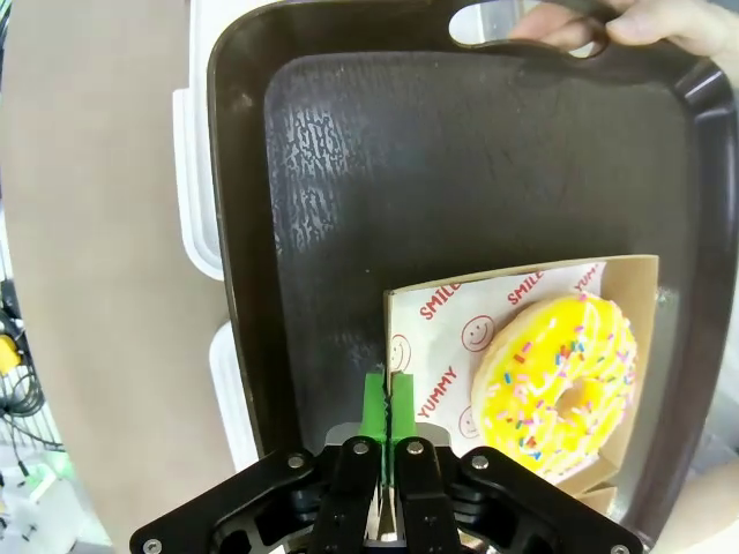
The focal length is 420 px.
Which is farther out, the spot at x=148, y=293 or the spot at x=540, y=364? Return JSON.
Answer:
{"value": "spot at x=148, y=293"}
Which is farther out, the spot at x=32, y=251 or the spot at x=545, y=424? Return JSON.
Answer:
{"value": "spot at x=32, y=251"}
Which is farther out, the spot at x=304, y=458 or the spot at x=383, y=395? Return JSON.
Answer:
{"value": "spot at x=383, y=395"}
What's the distance between the spot at x=295, y=336 and the spot at x=304, y=458, in centimeters? Return JSON.
Answer:
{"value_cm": 8.5}
Depth estimate for the spot at x=295, y=336, please. Give it in centimeters. Return JSON.
Answer:
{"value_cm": 17.9}
What is the true 3D distance from the spot at x=383, y=395 to the spot at x=540, y=364, in centimeters? Return JSON.
Answer:
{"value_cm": 7.0}
